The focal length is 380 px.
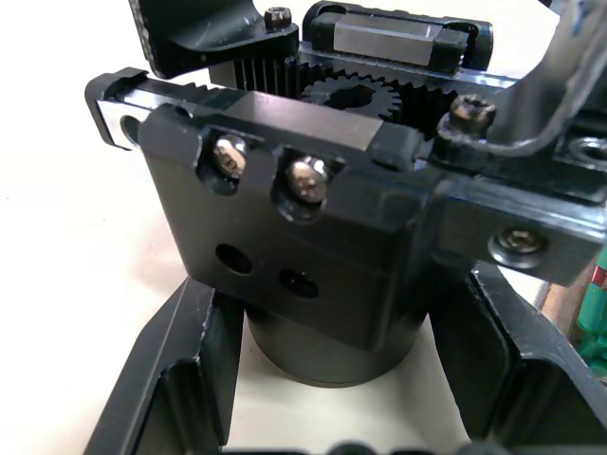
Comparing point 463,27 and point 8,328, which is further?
point 8,328

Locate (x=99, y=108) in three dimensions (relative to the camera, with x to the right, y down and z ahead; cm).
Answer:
(-3.7, -2.1, 6.7)

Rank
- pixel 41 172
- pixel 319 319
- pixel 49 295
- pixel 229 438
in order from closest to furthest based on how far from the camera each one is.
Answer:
1. pixel 319 319
2. pixel 229 438
3. pixel 49 295
4. pixel 41 172

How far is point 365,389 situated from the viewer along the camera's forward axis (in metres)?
0.087

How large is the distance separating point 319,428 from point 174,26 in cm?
8.4

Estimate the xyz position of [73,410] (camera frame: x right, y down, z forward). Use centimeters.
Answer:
(-5.2, 4.2, 8.4)

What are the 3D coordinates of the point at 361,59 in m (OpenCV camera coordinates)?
(0.011, -0.033, 0.073)

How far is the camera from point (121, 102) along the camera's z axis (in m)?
0.064

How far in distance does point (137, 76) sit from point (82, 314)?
0.067 metres

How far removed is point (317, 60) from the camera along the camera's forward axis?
0.073m

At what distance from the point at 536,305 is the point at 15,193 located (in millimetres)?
174

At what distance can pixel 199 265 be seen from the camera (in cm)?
6.3

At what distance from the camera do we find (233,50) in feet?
0.221

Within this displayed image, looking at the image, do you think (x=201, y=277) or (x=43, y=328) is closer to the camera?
(x=201, y=277)

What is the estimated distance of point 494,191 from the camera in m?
0.048

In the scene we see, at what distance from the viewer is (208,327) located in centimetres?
6.3

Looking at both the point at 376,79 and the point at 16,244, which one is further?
the point at 16,244

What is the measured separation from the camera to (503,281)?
0.068m

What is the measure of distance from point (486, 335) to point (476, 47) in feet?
0.167

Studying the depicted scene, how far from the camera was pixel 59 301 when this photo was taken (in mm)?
102

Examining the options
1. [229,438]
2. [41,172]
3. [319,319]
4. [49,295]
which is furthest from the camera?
[41,172]

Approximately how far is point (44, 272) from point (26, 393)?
0.118 ft

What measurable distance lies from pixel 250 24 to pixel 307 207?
1.66 inches
